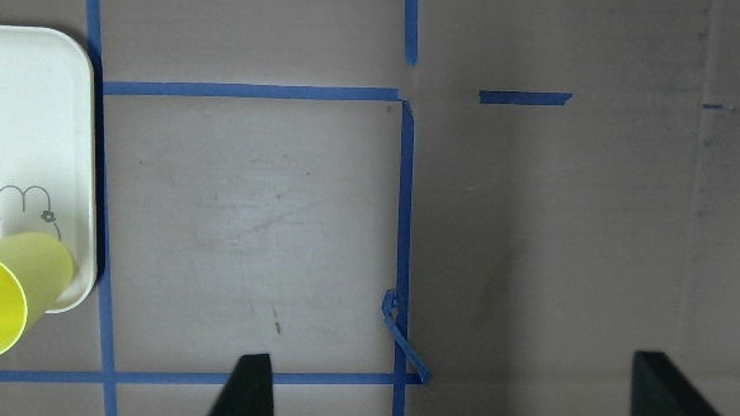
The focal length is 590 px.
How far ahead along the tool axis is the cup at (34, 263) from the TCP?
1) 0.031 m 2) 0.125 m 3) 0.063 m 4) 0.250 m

4) 0.250 m

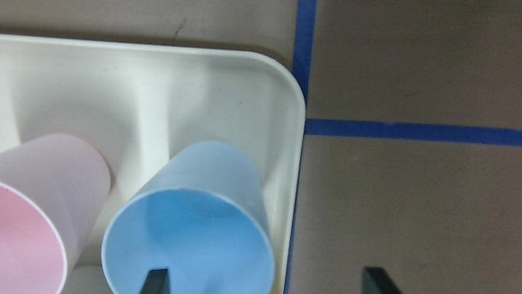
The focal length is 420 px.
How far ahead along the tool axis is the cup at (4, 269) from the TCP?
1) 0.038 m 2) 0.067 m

1) 0.038 m

